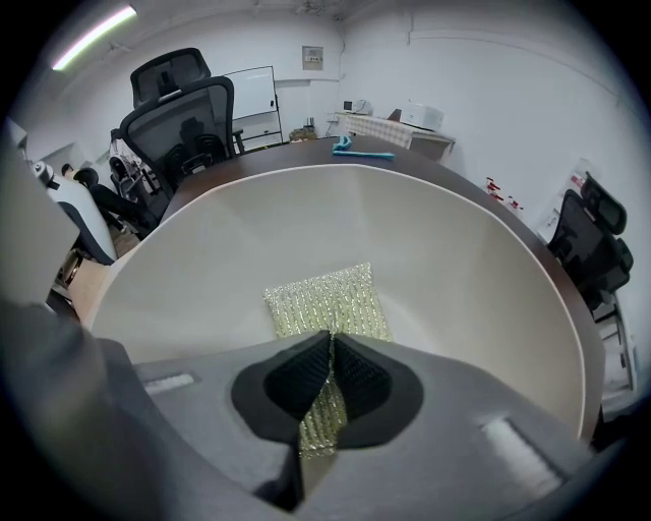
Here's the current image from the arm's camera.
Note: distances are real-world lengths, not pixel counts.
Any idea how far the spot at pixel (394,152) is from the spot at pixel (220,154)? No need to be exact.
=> 0.84 m
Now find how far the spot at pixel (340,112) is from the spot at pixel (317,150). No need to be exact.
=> 3.65 m
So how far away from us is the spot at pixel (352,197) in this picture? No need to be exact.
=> 0.12 m
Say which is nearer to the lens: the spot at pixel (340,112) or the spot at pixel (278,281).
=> the spot at pixel (278,281)
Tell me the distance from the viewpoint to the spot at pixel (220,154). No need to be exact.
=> 0.63 m
